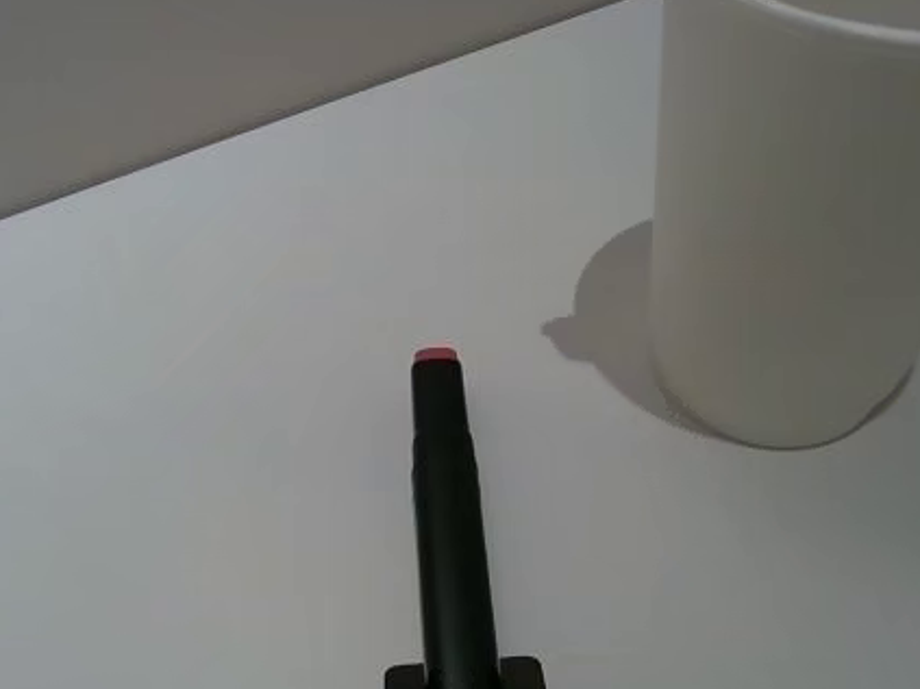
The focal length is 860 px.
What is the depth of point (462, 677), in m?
0.169
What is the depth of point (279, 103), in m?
0.323
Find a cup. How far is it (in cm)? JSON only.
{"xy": [821, 203], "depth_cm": 15.1}
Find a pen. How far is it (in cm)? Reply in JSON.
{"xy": [453, 550], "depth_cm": 18.4}
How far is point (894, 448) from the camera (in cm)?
21.2
